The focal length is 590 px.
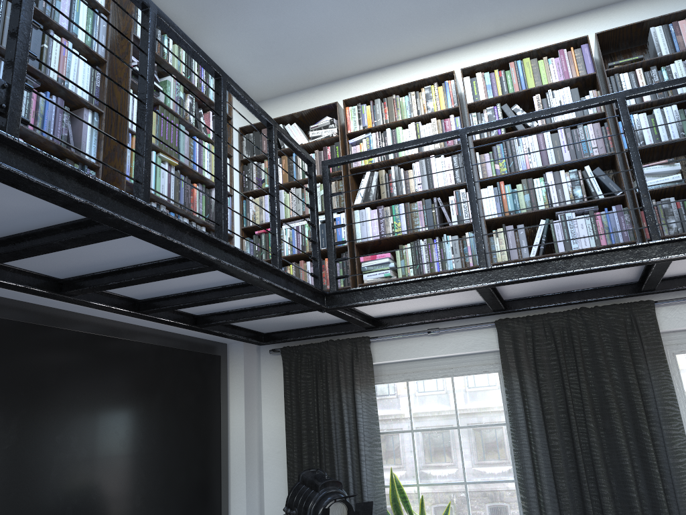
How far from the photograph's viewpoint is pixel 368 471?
384 centimetres

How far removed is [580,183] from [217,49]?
2740 millimetres

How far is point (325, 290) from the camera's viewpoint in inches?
162

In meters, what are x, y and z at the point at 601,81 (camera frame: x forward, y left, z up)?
(4.07, -1.77, 1.04)

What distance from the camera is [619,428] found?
11.1 ft

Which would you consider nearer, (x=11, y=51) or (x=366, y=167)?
(x=11, y=51)

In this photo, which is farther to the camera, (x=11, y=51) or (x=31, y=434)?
(x=31, y=434)

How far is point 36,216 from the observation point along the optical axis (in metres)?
1.98

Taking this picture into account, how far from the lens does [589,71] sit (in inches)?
154

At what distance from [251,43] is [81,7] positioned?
1.66m

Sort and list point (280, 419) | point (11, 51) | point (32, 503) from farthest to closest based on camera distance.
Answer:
point (280, 419) → point (32, 503) → point (11, 51)

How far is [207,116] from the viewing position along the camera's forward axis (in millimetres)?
3886

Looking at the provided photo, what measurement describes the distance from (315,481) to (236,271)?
58.2 inches

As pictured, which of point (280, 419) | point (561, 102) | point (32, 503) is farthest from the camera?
point (280, 419)

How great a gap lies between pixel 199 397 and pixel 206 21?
8.37ft

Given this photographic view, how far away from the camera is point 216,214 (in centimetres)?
248

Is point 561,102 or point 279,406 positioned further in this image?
point 279,406

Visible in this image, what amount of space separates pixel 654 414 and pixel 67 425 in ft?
10.4

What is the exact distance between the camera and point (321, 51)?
14.9ft

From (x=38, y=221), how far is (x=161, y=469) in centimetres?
195

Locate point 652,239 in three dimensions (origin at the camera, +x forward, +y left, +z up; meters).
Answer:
(2.87, -1.50, -0.03)

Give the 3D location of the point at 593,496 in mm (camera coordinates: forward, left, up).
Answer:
(3397, -1436, -1503)

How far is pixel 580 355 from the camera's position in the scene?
3592 millimetres
